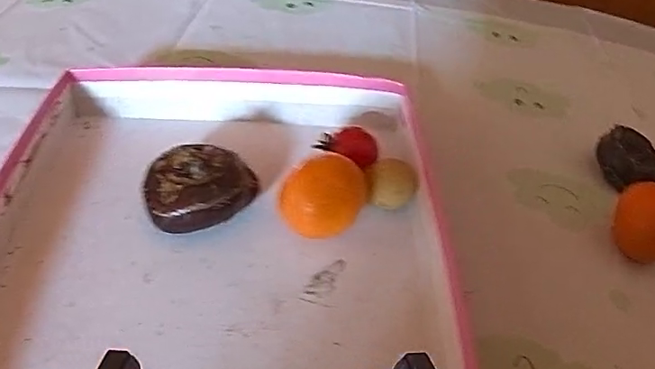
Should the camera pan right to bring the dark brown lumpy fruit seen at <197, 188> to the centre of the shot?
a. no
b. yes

a

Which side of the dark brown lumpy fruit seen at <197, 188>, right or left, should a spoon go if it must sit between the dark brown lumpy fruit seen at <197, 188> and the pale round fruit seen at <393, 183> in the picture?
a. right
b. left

a

